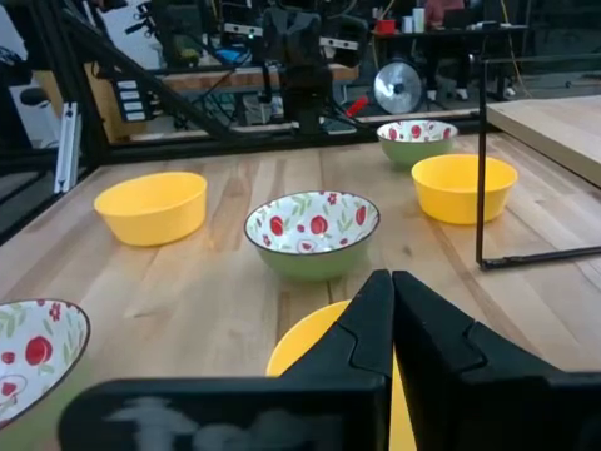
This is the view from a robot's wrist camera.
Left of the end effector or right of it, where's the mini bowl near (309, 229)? left
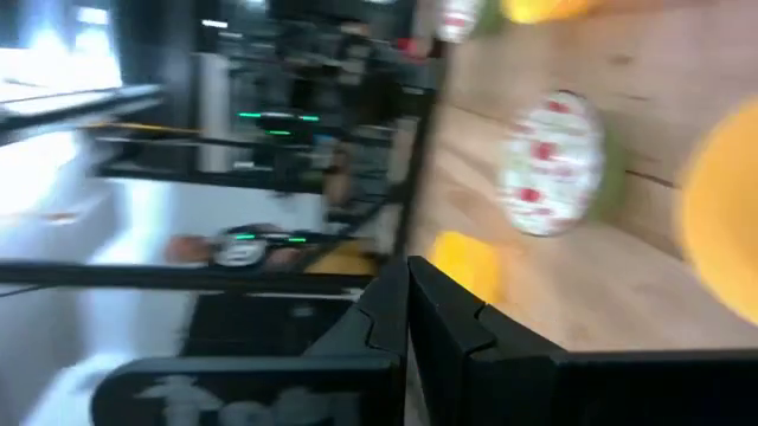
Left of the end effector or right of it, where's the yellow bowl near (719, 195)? right
